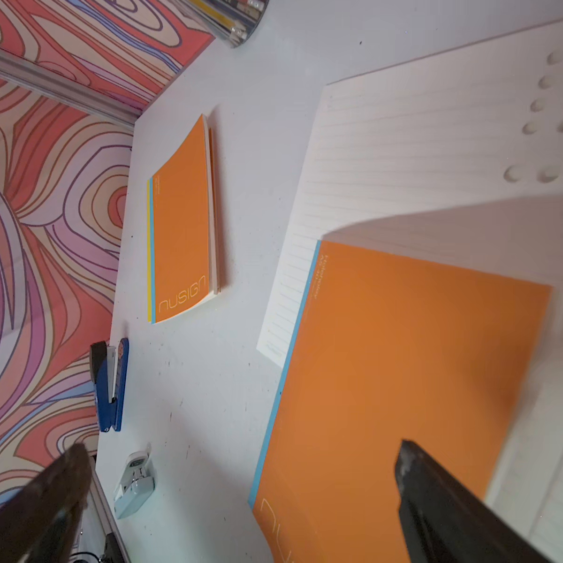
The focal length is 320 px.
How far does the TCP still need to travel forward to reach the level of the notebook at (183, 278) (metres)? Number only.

0.282

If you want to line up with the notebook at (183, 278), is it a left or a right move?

left

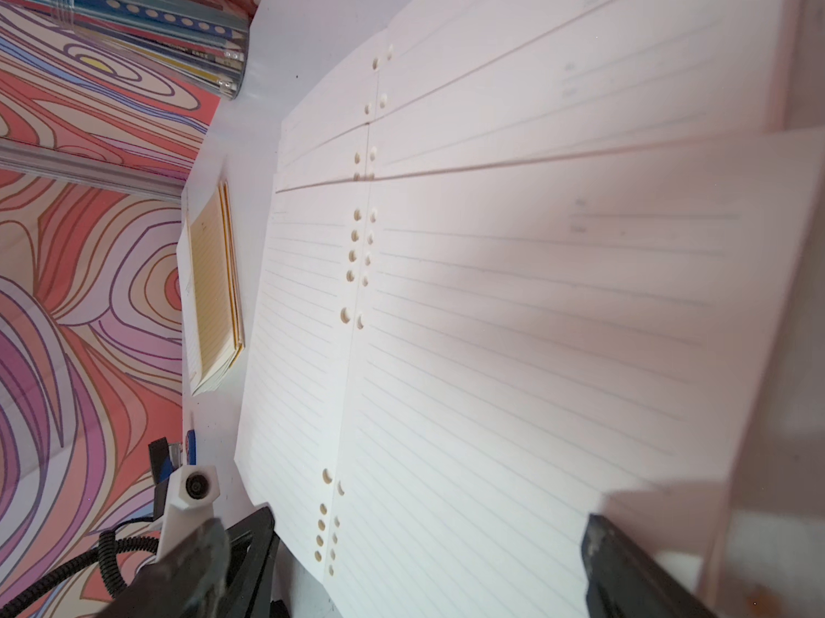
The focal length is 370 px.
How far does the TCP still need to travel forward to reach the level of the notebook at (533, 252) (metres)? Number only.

0.047

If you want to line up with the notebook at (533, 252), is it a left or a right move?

right

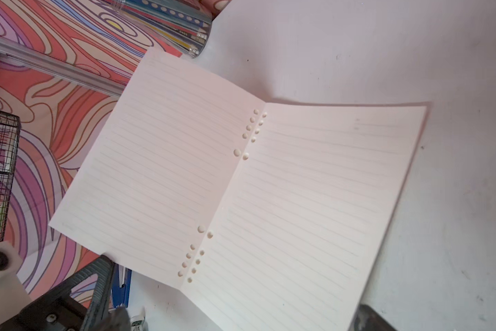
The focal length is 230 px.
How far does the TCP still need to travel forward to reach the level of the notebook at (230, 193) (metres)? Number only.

0.180

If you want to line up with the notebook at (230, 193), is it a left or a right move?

left

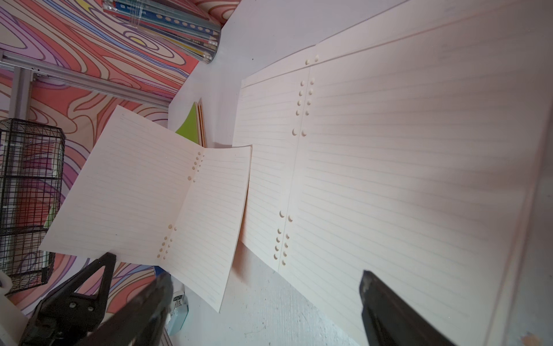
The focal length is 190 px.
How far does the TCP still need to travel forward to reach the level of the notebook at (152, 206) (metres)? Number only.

0.208

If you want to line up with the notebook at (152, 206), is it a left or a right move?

left

